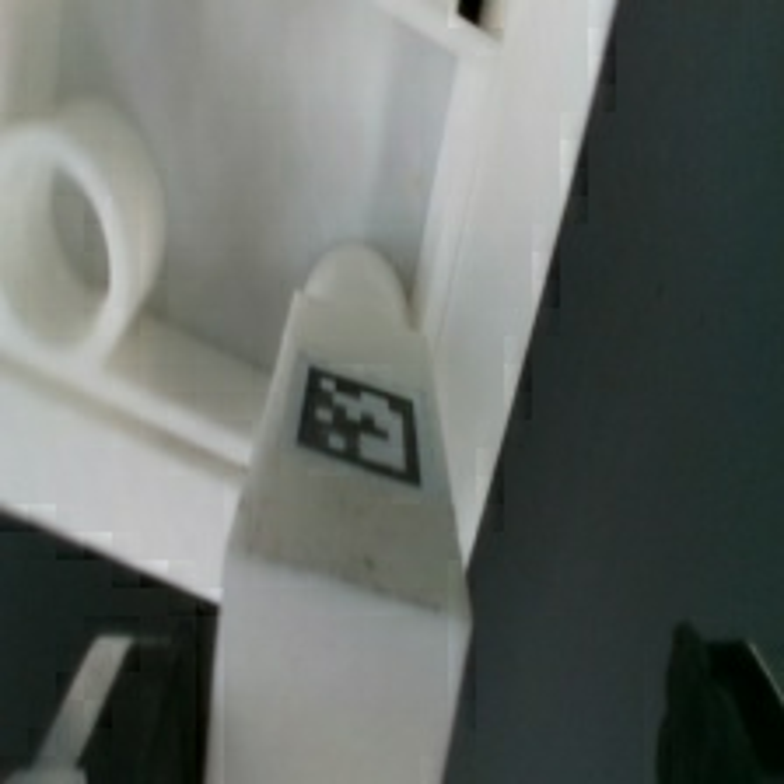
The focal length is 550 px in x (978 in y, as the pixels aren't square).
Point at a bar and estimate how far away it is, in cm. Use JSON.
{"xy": [351, 456], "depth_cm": 8.7}
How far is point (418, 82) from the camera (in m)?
0.143
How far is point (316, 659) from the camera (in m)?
0.072
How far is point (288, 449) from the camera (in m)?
0.084
